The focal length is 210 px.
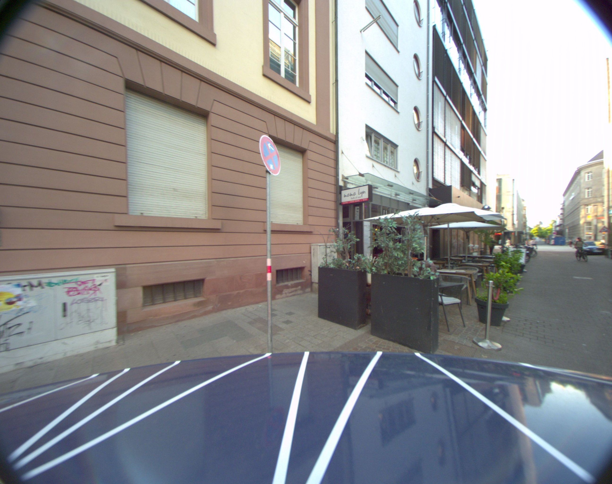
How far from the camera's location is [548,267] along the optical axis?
13079 mm

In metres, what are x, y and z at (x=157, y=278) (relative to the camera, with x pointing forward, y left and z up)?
(3.68, 2.56, -0.59)

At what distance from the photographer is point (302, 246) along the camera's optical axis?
19.7 ft

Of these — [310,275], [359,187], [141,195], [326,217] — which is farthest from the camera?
[359,187]

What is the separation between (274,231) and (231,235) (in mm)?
1072

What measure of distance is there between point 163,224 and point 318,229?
386 centimetres

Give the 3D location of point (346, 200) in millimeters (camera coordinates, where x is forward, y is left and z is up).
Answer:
(6882, -1264, 1392)

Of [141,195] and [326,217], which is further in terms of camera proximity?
[326,217]

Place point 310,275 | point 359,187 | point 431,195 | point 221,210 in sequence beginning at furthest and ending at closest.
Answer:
1. point 431,195
2. point 359,187
3. point 310,275
4. point 221,210

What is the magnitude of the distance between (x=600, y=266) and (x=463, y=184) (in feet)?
30.5

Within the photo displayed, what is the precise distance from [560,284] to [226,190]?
12.3 meters

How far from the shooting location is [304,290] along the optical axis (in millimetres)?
6001

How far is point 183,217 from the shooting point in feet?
13.7

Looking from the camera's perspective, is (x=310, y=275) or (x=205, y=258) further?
(x=310, y=275)

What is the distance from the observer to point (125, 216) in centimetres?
360

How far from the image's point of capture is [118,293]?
3.32 meters

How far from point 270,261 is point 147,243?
2509 mm

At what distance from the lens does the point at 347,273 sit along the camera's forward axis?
386cm

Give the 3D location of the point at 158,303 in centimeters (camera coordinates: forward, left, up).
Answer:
(386, 267, -106)

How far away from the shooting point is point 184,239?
4.00 m

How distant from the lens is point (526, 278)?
945 centimetres

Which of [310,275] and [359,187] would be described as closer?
[310,275]

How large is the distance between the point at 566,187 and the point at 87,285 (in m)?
111
